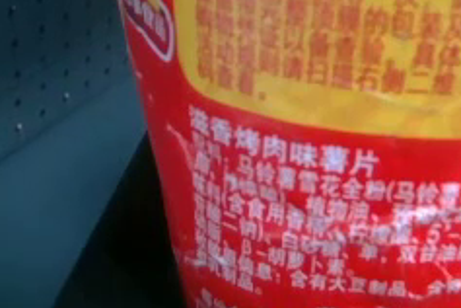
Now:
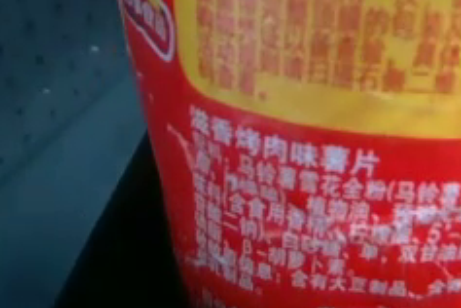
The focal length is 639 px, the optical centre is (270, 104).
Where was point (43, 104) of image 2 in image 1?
out of view
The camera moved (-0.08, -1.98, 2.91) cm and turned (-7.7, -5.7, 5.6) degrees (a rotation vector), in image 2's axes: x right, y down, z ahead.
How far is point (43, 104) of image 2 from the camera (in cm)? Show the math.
In image 1: out of view, so can't triangulate
Estimated depth ≈ 40.9 cm
